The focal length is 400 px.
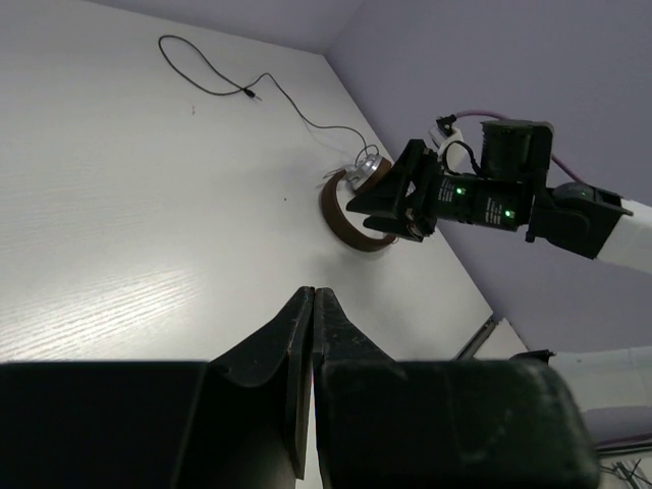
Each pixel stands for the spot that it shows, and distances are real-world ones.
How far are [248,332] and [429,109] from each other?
2.044 feet

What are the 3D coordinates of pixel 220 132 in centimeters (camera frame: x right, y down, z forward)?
(-15.7, -17.0, 57.5)

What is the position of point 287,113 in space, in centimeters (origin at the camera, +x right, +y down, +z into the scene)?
(-7.4, -24.5, 71.2)

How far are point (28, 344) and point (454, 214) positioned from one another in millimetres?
436

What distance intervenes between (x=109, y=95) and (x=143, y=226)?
18.8 centimetres

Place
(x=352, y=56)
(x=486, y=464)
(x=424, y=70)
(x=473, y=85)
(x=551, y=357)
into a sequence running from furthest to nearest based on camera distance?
(x=352, y=56)
(x=424, y=70)
(x=473, y=85)
(x=551, y=357)
(x=486, y=464)

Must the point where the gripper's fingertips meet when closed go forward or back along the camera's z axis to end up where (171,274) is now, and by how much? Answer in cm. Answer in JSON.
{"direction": "forward", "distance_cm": 26.8}

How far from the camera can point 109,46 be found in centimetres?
52.3

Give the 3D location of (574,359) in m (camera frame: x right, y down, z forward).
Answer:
(0.307, 0.136, 0.493)

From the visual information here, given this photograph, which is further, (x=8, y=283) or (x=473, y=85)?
(x=473, y=85)

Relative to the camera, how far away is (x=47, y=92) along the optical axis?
0.431 metres

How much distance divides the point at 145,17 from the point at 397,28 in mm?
495

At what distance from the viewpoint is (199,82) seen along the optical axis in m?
0.601

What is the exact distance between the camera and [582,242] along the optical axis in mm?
402

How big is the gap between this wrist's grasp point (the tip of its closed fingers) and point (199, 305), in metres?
0.302

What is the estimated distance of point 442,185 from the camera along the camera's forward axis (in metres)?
0.478

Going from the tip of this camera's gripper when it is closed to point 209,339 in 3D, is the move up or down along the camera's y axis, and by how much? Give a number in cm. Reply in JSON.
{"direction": "down", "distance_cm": 7.5}

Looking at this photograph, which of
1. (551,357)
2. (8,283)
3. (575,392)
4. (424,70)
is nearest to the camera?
(8,283)

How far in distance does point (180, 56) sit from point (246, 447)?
674 mm

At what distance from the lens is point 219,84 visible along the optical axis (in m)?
0.631

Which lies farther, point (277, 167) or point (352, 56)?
point (352, 56)

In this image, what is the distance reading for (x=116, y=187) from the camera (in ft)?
1.398

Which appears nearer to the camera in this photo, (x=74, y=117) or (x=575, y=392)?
(x=74, y=117)

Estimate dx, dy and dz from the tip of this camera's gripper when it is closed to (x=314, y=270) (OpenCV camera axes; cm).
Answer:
(-1.4, 1.2, 40.2)

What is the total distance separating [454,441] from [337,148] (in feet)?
2.485

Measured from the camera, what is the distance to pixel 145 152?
47.4 centimetres

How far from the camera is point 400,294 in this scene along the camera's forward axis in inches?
25.59
